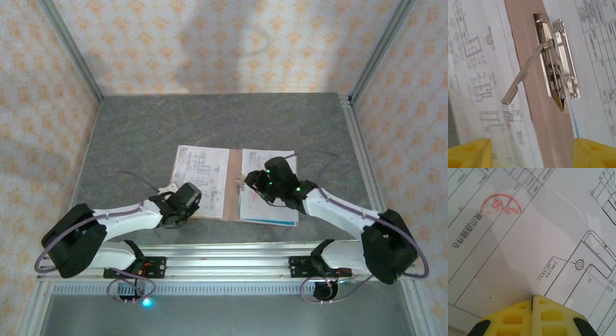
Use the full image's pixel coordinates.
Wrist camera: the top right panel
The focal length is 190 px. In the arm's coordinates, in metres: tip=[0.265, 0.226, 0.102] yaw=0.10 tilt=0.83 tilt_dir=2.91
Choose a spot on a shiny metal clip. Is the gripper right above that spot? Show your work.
Shiny metal clip: pixel (559, 63)
Where the gripper would land: (609, 103)
Gap right in the image: about -0.049 m
Gap up in the image: about 0.026 m
Image right, in the arm's axes = (cos(yaw), sin(yaw)) = (cos(0.10), sin(0.10)) = (0.995, 0.100)
Image up, in the arm's axes = (-sin(yaw), cos(yaw)) = (-0.100, 0.995)
Move = gap right * image right + gap up * image up = -0.049 * (0.995, 0.100) + 0.026 * (-0.100, 0.995) = (-0.051, 0.021) m
Target = tip + move = (0.265, 0.226) + (-0.051, 0.021) = (0.214, 0.247) m
Length of the move = sqrt((-0.051)^2 + 0.021^2) = 0.055 m
Lined up (within 0.02 m)? 0.055 >= 0.02, so no
